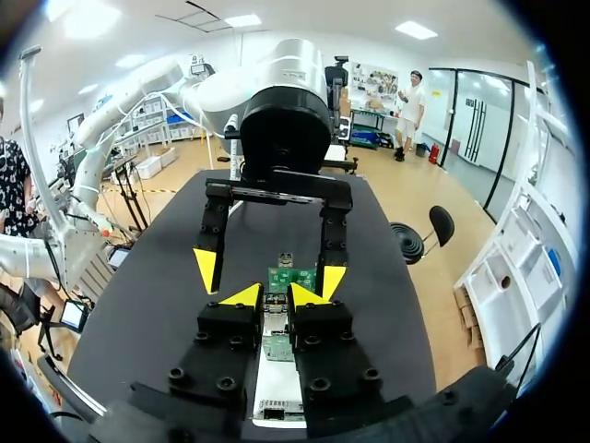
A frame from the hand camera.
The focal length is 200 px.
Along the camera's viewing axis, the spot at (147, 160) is 264.7cm out.
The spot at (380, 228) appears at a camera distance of 47.2cm.
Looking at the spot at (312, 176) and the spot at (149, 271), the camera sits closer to the spot at (312, 176).
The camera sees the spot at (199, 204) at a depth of 56.1cm.
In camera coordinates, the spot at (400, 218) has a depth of 169.0cm.
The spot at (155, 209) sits 184.8cm from the camera.
